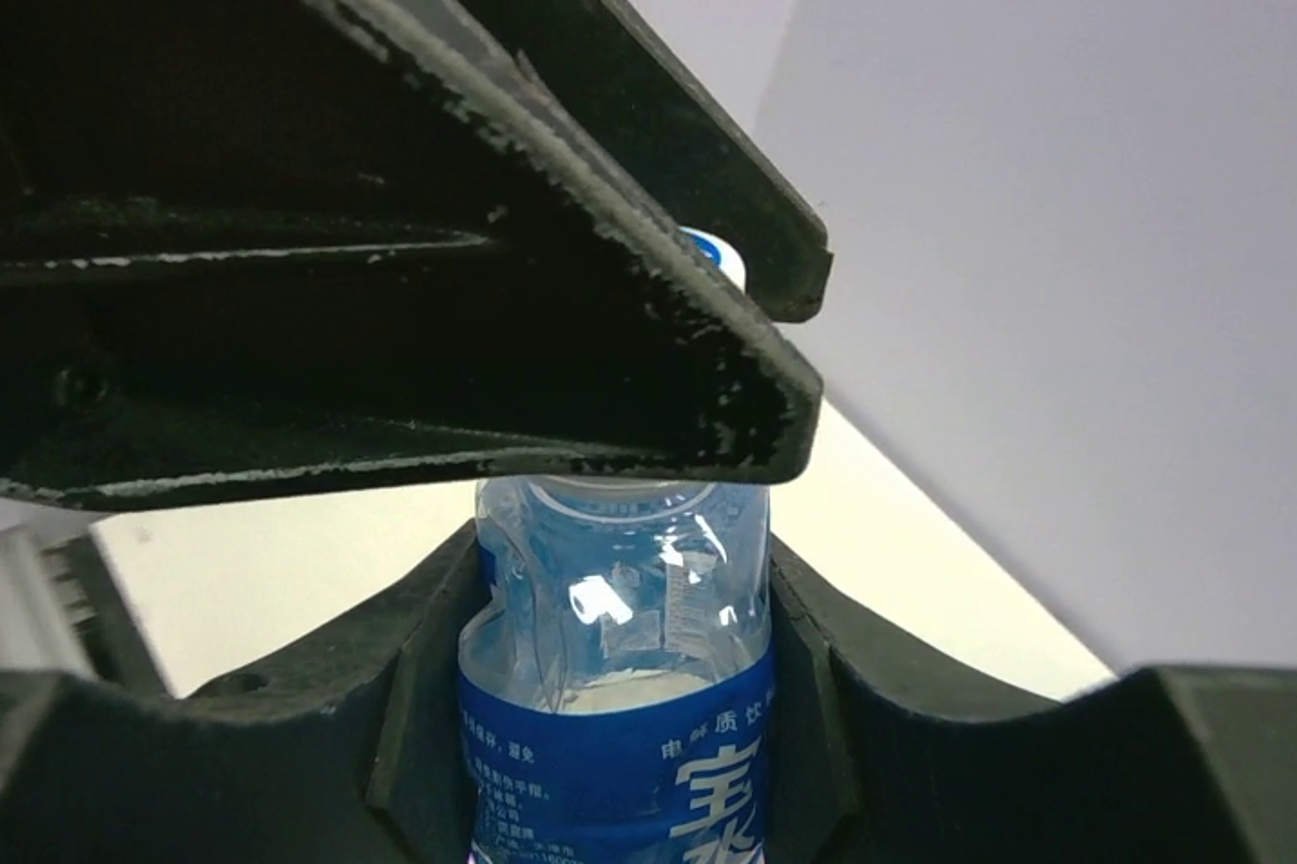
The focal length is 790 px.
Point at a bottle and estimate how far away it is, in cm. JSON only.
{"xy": [614, 647], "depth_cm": 9.5}
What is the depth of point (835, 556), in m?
0.776
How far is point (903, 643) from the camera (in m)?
0.085
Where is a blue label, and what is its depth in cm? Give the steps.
Pixel: (614, 788)
Opposite edges: (478, 783), (765, 757)
Size in pixels = sqrt((765 - 478)**2 + (783 - 757)**2) = 288 px
Real size ~ 3.7 cm
Depth = focal length * real size / size in pixels = 790 * 3.7 / 288 = 10.1 cm
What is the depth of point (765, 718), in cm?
10.0
